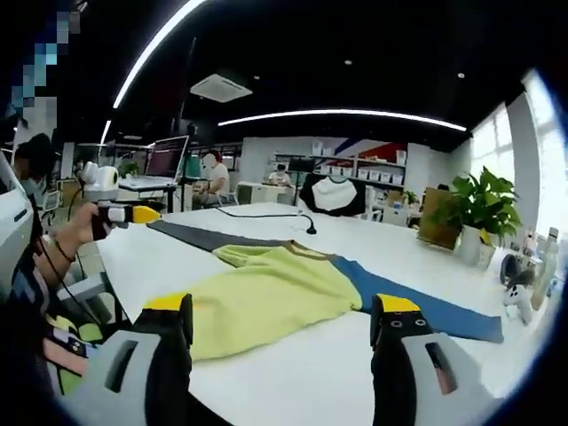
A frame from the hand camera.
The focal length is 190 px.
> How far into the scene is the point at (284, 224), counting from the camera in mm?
752 mm
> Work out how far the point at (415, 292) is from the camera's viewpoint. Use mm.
277 mm
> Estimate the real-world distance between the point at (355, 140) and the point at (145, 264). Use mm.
5683 mm
